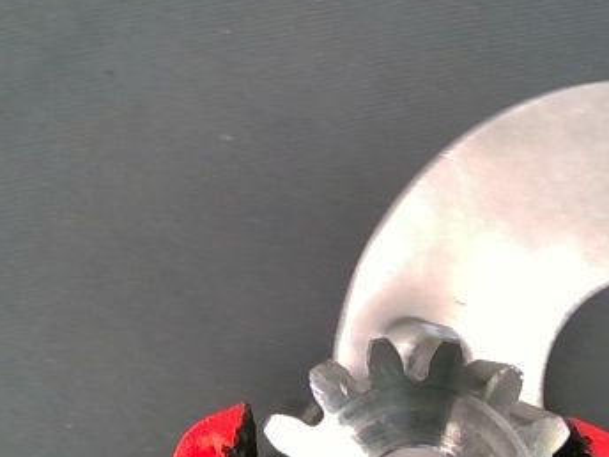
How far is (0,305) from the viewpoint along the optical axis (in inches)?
5.83

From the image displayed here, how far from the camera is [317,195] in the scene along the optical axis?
152 millimetres

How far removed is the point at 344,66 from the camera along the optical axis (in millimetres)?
156

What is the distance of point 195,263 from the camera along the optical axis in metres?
0.150

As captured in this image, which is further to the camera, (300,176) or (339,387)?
(300,176)

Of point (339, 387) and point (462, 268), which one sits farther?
point (462, 268)

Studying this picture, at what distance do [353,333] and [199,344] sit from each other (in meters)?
0.033

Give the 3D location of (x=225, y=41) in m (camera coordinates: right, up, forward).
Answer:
(-0.017, 0.041, 0.156)

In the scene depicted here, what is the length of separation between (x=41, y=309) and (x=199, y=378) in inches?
1.44

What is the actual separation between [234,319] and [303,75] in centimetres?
5.6

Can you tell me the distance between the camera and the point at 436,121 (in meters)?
0.155

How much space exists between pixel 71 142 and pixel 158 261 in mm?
32

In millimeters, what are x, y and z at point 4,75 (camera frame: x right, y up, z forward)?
(-65, 33, 154)

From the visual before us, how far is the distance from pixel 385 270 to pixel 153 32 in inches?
2.87

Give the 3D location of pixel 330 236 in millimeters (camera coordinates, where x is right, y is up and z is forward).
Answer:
(6, -2, 151)

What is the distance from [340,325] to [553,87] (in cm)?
7.3

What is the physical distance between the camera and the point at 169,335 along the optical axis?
0.485 ft

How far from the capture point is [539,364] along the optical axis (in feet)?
0.464

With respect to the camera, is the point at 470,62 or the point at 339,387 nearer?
the point at 339,387

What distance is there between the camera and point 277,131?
0.504 ft

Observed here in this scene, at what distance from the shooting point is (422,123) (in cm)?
15.4
